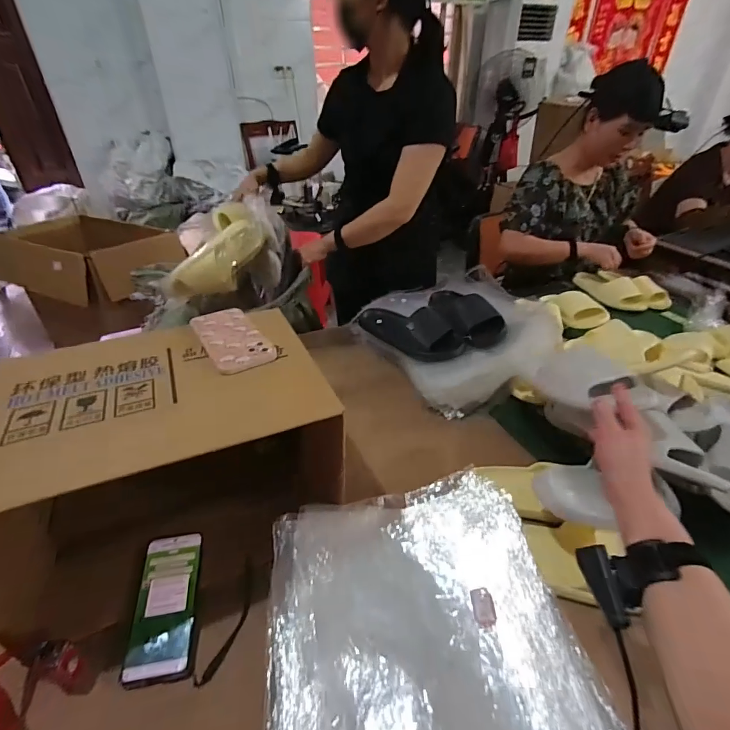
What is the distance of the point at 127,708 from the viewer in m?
0.434

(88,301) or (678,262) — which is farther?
(88,301)

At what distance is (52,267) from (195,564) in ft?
5.934

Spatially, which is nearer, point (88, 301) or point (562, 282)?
point (562, 282)

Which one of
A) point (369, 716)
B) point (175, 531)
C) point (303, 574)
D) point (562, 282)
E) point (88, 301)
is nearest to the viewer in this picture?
point (369, 716)

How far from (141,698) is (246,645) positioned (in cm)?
11.5

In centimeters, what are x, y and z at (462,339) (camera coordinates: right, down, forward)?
(21.9, -5.8, 90.9)

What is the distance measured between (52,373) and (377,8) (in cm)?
98.7

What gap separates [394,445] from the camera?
0.836m

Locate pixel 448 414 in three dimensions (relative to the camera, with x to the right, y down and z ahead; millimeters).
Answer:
(171, 102, 827)

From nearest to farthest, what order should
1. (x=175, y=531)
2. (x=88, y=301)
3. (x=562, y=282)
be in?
(x=175, y=531)
(x=562, y=282)
(x=88, y=301)

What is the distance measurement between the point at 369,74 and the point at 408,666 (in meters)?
1.198

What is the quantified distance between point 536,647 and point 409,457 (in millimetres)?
396

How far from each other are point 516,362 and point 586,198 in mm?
998

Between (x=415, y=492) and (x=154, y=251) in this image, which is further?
(x=154, y=251)

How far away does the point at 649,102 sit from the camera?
1.185m

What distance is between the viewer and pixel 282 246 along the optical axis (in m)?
1.050

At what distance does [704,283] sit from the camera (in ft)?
4.627

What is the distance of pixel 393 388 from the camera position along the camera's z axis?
88.1 cm

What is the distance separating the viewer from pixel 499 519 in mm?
561

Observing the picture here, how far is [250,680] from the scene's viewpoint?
0.465 m

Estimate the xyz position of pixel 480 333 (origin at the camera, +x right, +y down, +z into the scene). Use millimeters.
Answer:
(260, -70, 906)

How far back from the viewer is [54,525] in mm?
474
